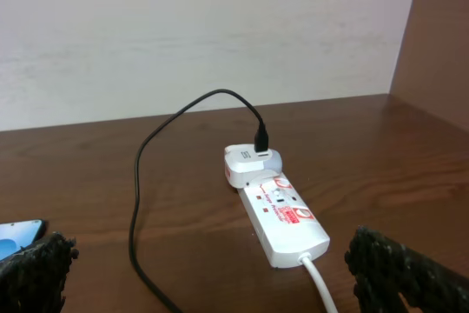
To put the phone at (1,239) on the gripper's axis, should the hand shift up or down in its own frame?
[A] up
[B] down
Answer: [B] down
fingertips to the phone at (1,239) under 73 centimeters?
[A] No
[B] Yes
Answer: [B] Yes
